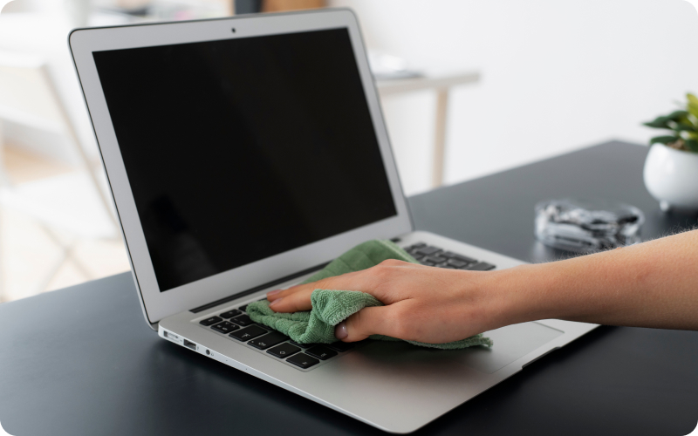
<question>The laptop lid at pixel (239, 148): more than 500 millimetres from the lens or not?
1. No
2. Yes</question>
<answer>2</answer>
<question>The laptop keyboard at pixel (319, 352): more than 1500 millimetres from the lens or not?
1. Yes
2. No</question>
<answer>2</answer>
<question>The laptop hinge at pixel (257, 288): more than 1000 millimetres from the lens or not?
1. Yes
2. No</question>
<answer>2</answer>
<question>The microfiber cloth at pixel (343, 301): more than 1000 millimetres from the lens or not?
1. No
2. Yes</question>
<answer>1</answer>
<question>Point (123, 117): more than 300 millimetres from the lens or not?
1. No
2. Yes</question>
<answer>2</answer>
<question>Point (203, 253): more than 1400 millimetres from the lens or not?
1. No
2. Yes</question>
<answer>1</answer>
